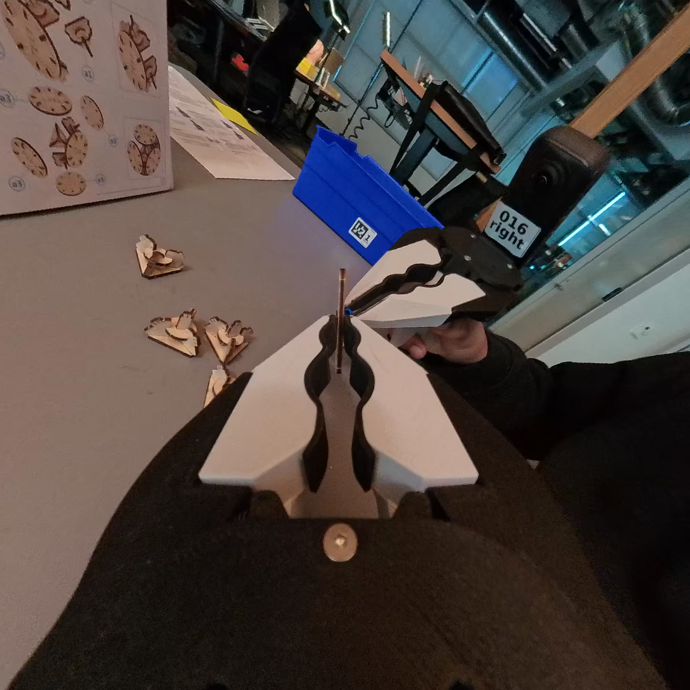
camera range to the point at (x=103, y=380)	0.15 m
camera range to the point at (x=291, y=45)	1.80 m
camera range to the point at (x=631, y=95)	1.93 m
